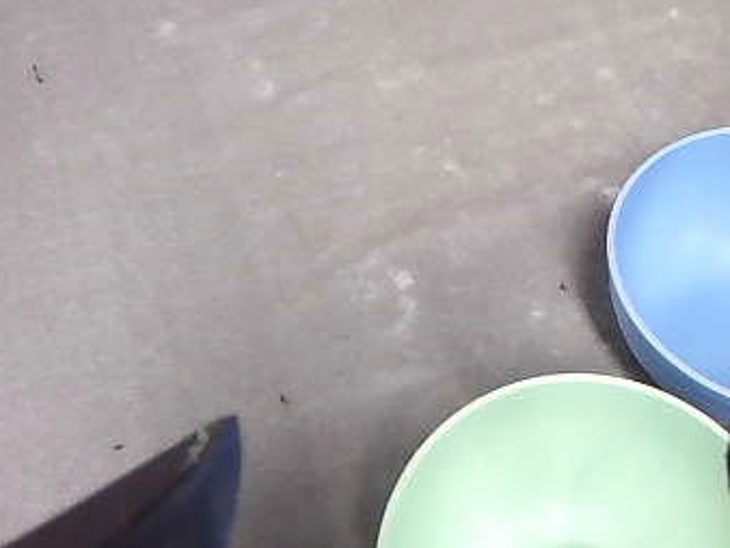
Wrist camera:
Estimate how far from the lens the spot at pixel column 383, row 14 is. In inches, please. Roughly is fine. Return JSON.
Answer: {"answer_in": 24}
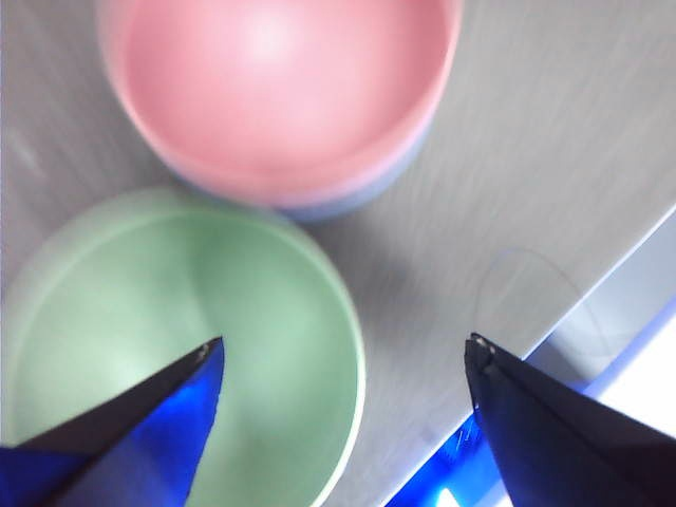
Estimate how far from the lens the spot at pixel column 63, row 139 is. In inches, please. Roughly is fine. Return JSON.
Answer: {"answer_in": 12}
